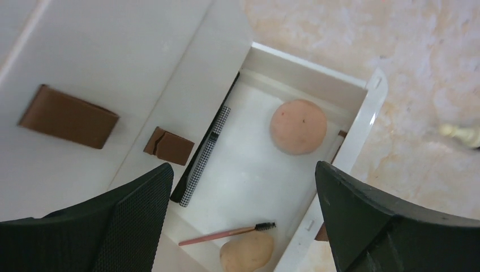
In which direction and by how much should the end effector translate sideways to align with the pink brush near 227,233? 1.9 cm left.
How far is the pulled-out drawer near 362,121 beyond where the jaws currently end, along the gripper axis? 4.9 cm.
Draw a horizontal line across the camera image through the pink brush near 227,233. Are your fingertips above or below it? Above.
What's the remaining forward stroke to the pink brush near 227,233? 1.0 cm.
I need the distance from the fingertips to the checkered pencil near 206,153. 14.6 cm.
